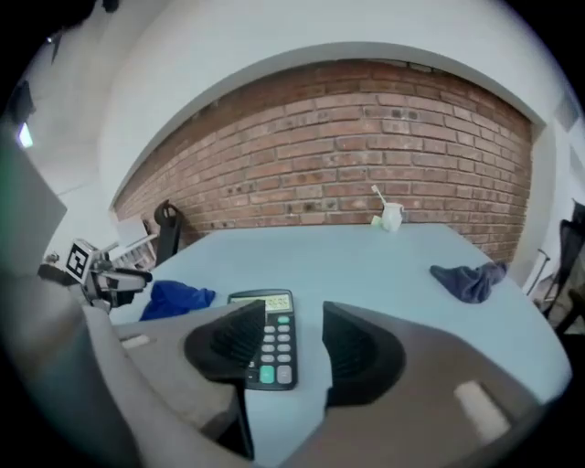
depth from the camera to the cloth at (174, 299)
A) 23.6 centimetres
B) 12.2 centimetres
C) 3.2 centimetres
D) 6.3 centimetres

A)

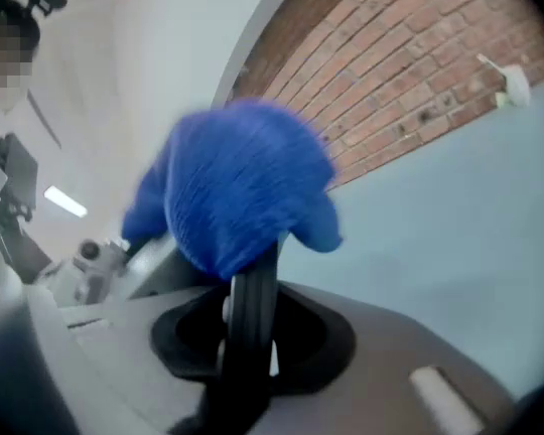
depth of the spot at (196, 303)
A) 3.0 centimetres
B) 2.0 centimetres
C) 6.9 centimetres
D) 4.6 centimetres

C)

